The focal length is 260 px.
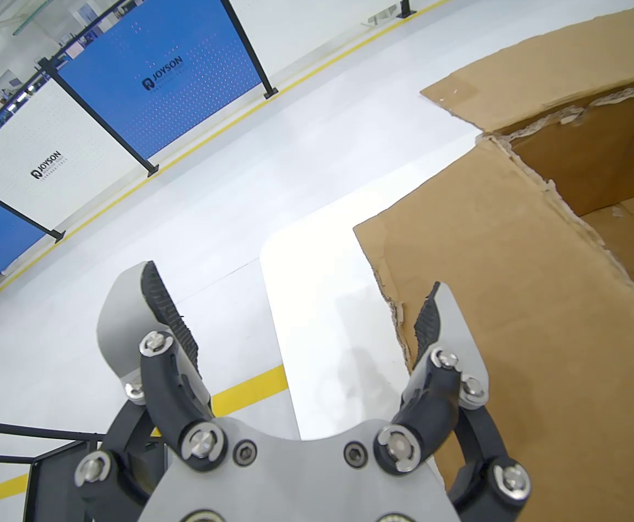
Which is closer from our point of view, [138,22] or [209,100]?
[138,22]

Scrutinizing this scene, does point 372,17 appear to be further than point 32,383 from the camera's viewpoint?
Yes

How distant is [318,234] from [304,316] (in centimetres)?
15.1

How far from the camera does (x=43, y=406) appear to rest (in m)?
1.28

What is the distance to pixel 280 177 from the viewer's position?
5.476 ft

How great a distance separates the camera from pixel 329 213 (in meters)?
0.48

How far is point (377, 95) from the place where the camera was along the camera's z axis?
1.81 meters

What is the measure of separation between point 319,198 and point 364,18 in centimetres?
204.4

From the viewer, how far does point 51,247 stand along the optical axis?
97.57 inches

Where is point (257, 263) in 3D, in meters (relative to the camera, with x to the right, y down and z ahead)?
(-0.305, 0.011, 1.337)

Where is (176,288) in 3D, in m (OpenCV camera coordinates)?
(-0.811, 0.159, 1.443)

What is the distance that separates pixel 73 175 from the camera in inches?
91.71

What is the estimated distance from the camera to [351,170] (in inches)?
57.98

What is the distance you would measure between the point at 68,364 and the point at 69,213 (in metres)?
1.98

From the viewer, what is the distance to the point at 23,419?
4.164 feet

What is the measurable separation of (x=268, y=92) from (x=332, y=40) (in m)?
0.76

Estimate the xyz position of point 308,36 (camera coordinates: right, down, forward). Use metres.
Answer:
(-0.070, -1.954, 2.262)

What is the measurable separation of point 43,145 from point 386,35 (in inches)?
126.37

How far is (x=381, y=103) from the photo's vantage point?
68.55 inches

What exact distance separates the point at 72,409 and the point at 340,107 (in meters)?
2.47

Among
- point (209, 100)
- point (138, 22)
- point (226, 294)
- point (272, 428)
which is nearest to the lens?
point (272, 428)

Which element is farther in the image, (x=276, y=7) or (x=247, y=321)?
(x=276, y=7)

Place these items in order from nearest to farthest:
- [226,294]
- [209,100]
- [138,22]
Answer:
1. [226,294]
2. [138,22]
3. [209,100]
